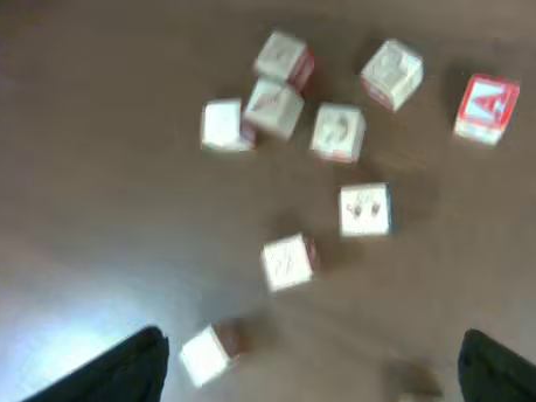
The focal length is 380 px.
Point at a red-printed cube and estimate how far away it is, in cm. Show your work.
Pixel: (487, 108)
Edges: (475, 140), (496, 77)
Apparent span = √((496 − 475)² + (140 − 77)²) = 66 px
True span ≈ 4.3 cm
Distance from the camera = focal length × true span ÷ apparent span = 380 × 4.3 ÷ 66 = 24.8 cm
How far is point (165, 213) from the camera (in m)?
0.34
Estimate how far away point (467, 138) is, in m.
0.27
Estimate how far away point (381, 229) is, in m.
0.26
